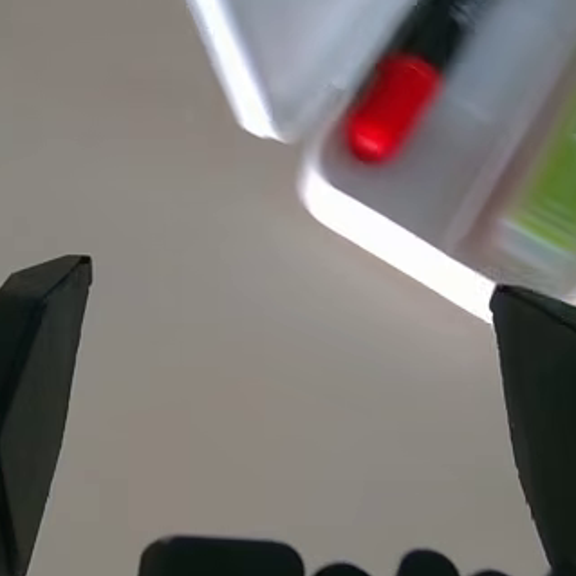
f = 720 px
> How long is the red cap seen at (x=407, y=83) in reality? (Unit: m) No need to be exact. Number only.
0.03
